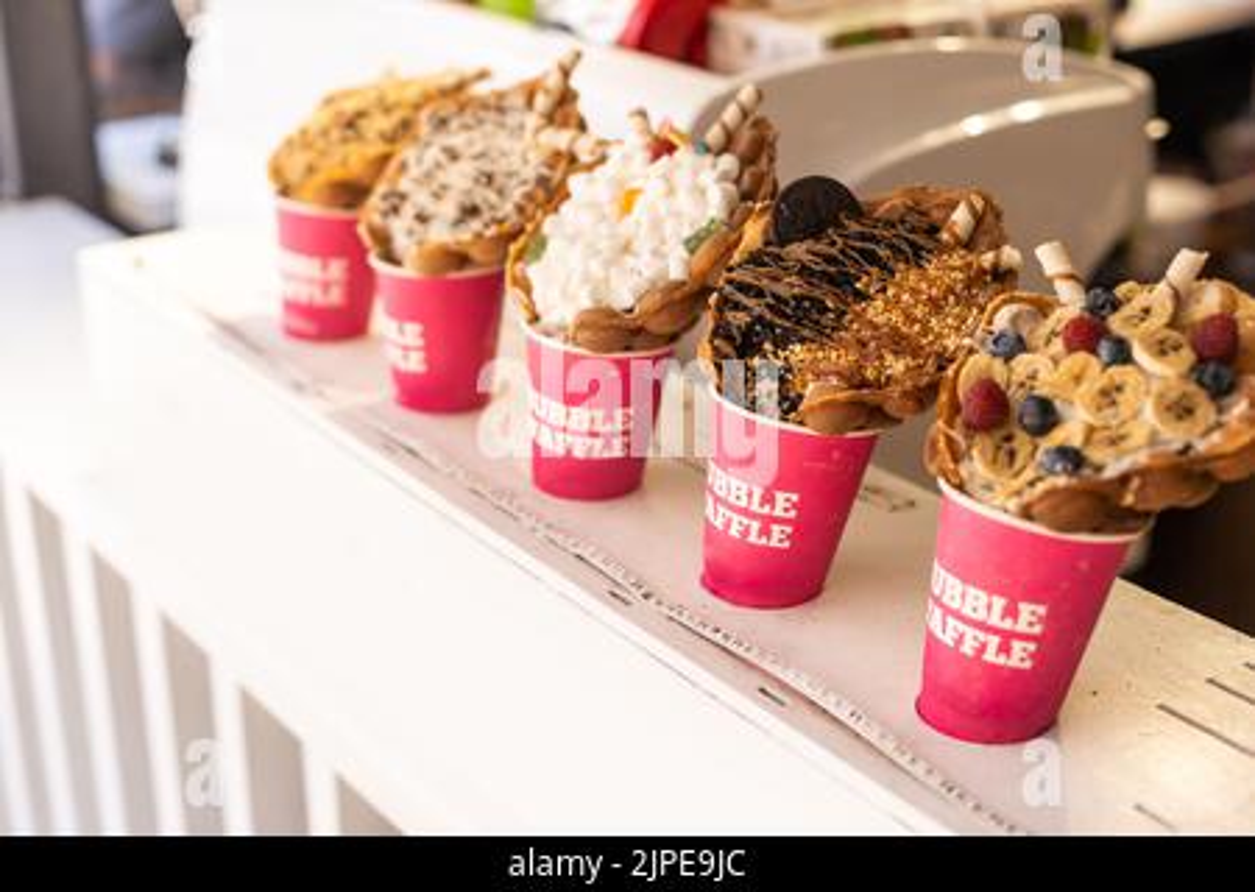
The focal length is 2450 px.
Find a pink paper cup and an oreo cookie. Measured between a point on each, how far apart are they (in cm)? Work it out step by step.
Pink paper cup: pixel (1008, 620), depth ≈ 111.5 cm
Oreo cookie: pixel (810, 210), depth ≈ 119.8 cm
Offset across the image ≈ 21.2 cm
Depth offset = 119.8 - 111.5 = 8.3 cm
Total distance = sqrt(offset across the image^2 + depth offset^2) = sqrt(21.2^2 + 8.3^2) = 22.8 cm
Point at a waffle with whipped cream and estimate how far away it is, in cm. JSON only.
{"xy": [645, 232], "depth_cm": 128.5}
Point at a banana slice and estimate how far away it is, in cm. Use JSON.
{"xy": [1114, 397], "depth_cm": 107.5}
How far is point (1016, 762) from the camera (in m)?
1.14
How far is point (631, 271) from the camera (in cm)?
128.3
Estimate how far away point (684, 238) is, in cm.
127.8
